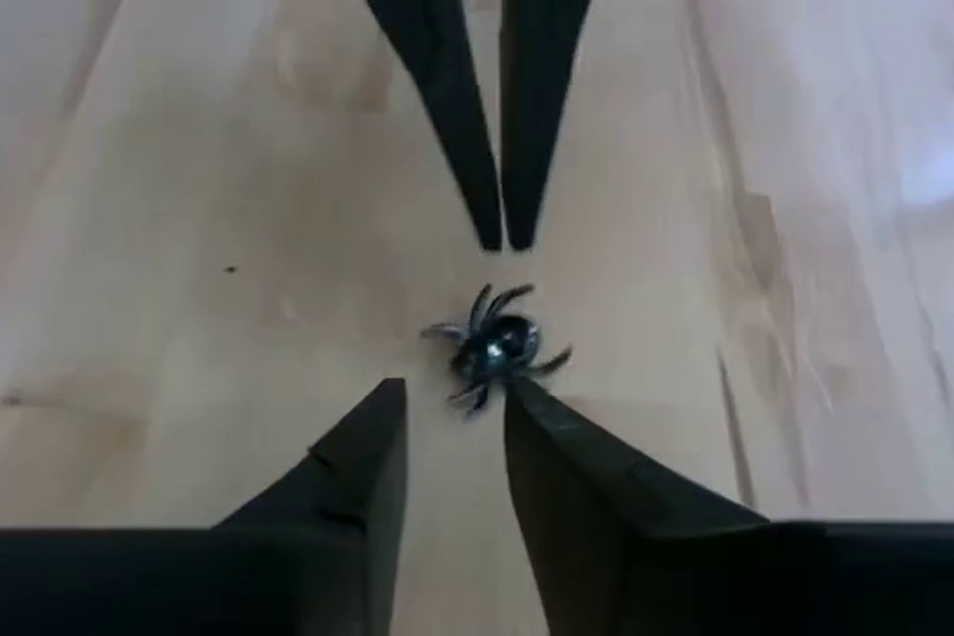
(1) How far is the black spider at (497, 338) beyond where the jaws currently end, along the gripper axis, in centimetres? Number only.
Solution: 2.8
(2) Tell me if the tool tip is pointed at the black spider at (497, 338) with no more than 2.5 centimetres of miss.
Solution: yes
